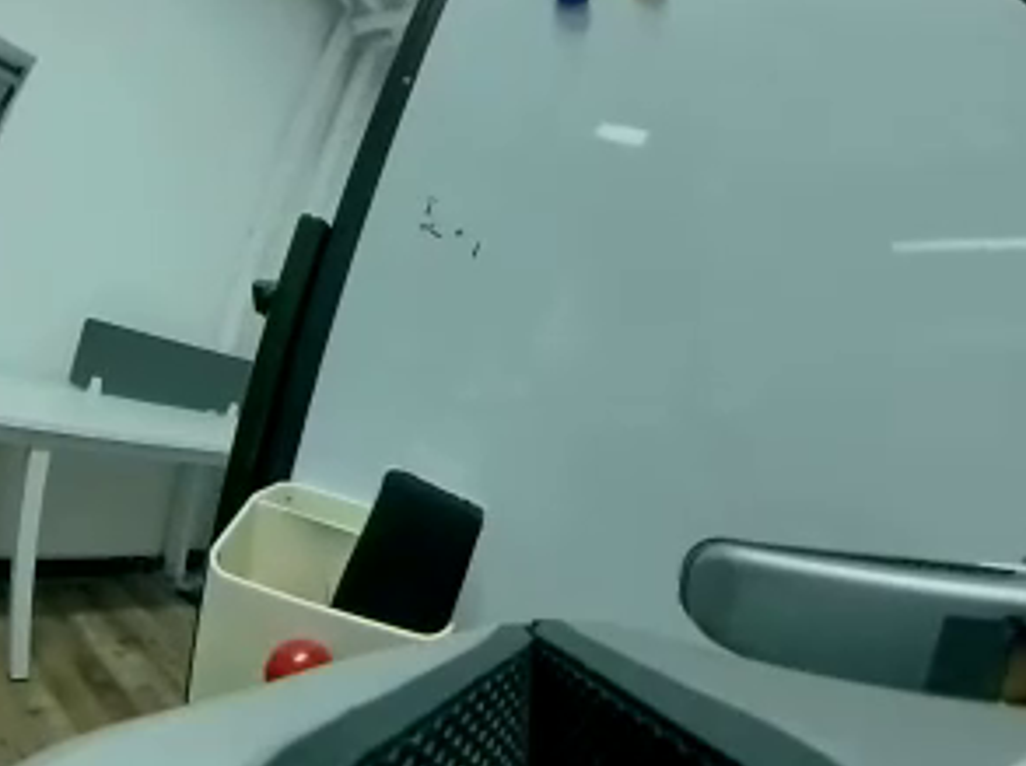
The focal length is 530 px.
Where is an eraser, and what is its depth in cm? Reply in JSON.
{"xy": [414, 550], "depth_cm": 24.0}
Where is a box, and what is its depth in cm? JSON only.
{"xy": [281, 550], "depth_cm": 26.7}
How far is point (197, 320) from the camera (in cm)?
207.4
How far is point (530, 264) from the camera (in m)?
0.338
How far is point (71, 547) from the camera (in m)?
1.693
